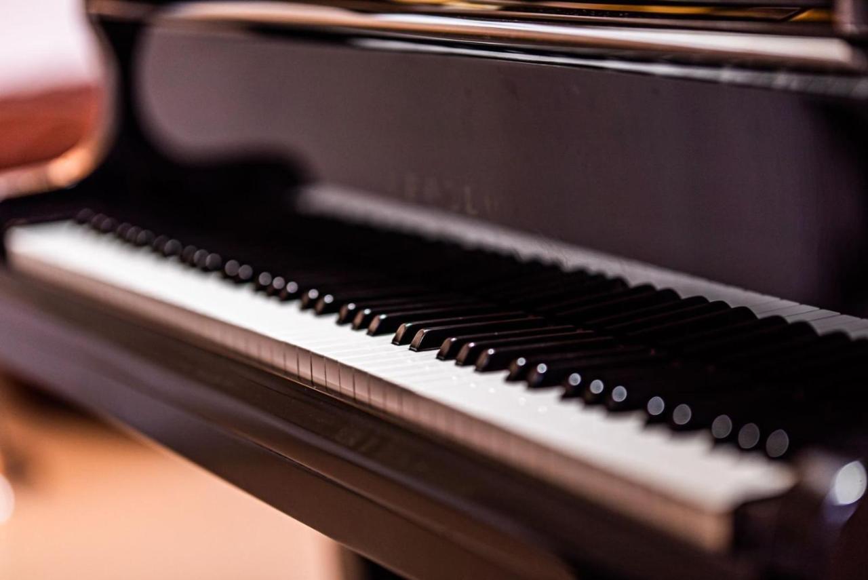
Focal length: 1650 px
depth reading for the spot at pixel 656,17 (centimeters) = 87
the spot at pixel 711,268/the spot at pixel 698,463 farther from lens = spot at pixel 711,268
Euclidean distance the black piano key near 634,382 to the black key top near 557,359 (centimeters) = 6
the black piano key near 634,382 depth value (centimeters) = 81
distance from the spot at pixel 698,463 to the spot at pixel 656,17 (centimeters) = 26
the black key top near 557,359 distance from lens (centimeters) = 86
depth of the spot at pixel 248,401 (centimeters) = 98
